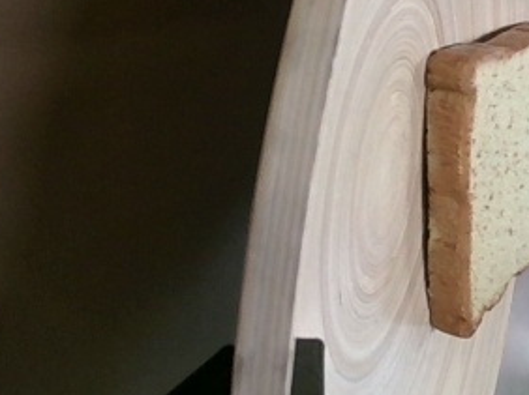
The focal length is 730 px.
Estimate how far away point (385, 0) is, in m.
0.187
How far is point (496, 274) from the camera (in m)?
0.274
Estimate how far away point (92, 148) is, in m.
0.171
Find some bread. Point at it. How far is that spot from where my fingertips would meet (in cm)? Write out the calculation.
Where the fingertips would meet: pixel (262, 381), depth: about 16.4 cm
Bread: pixel (513, 94), depth: about 26.0 cm
Forward = object depth - fingertip depth = 26.0 - 16.4 = 9.6 cm
Right of the fingertips: about 8.4 cm
Down from the fingertips: about -6.7 cm
Straight-line distance = sqrt(forward^2 + right^2 + down^2) = sqrt(9.6^2 + 8.4^2 + (-6.7)^2) = 14.4 cm
